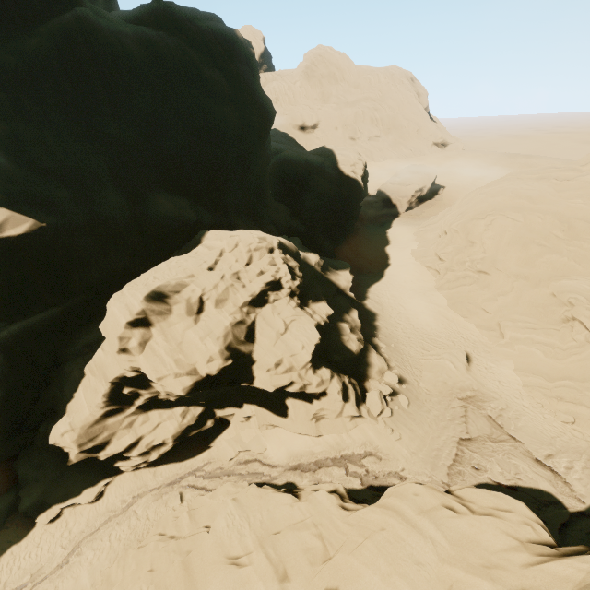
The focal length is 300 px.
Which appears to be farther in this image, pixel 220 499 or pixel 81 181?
pixel 81 181

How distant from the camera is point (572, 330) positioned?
69.4 ft

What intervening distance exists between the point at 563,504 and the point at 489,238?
1965 cm

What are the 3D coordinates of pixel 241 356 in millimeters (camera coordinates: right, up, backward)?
(-2781, -3216, -15477)

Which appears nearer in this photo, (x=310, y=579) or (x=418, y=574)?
(x=418, y=574)

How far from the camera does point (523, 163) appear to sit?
187 feet

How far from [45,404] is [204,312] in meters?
10.5

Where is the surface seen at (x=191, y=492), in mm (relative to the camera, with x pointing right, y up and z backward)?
(-6152, -11730, -17500)

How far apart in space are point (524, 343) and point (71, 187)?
34792 mm

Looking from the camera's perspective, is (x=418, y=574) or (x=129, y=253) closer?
(x=418, y=574)

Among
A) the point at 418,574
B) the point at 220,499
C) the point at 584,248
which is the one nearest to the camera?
the point at 418,574

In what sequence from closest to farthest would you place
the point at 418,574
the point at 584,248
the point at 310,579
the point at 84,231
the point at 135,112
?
the point at 418,574, the point at 310,579, the point at 84,231, the point at 584,248, the point at 135,112

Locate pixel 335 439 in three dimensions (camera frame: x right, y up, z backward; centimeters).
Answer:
(251, -902, -1845)

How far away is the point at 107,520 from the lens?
1653 cm

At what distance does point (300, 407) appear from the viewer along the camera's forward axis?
18.2 meters

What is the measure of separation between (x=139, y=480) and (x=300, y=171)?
124ft

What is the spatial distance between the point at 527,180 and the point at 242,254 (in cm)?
2743

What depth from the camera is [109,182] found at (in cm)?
2258

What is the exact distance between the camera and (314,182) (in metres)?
39.9

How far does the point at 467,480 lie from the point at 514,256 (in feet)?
59.2

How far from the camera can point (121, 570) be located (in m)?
12.7

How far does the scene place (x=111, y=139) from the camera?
23.8 metres

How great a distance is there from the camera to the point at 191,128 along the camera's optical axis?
86.1 feet
